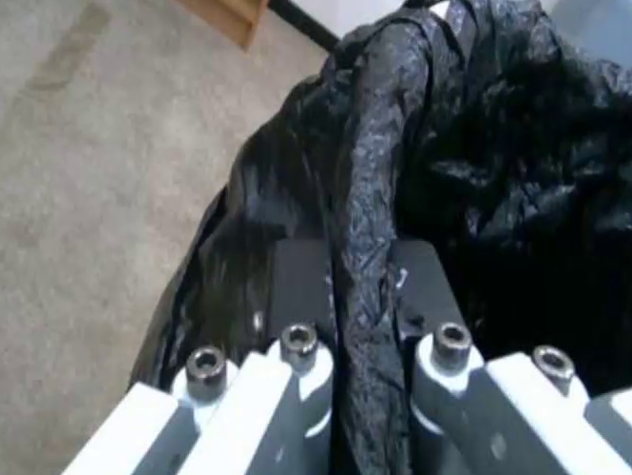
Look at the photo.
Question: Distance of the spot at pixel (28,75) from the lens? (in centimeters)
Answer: 64.3

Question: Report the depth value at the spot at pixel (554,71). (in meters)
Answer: 0.177

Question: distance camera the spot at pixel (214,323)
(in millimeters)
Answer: 119

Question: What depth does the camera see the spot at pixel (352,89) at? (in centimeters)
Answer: 12.6

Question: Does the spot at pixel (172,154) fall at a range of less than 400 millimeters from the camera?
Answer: no

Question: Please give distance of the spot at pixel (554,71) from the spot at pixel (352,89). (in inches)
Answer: 3.9

